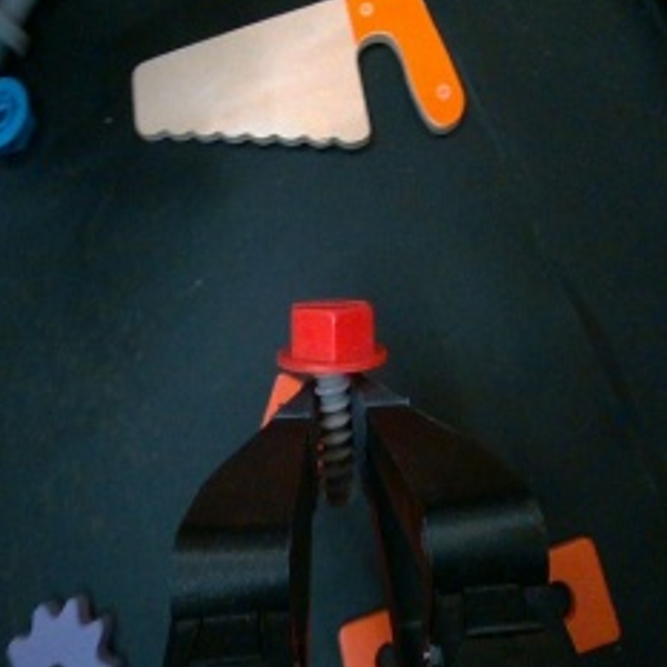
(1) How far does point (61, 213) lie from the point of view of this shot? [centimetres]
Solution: 21.6
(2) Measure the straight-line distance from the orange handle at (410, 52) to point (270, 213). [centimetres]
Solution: 8.5
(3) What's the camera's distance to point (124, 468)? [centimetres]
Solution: 19.3
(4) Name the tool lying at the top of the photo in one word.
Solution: Saw
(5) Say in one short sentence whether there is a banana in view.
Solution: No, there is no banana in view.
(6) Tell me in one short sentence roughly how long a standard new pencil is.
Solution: A standard new pencil is about 19 centimetres long.
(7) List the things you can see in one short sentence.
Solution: I can see a toy saw, a red-headed screw held in black gripper jaws, a purple gear-shaped piece, some orange pieces and a blue object on a dark surface.
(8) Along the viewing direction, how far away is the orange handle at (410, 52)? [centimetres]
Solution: 20.6
